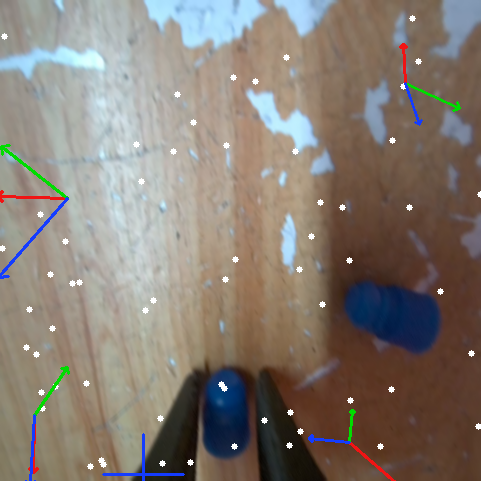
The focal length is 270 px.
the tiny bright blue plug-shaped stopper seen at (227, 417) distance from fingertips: 1.1 centimeters
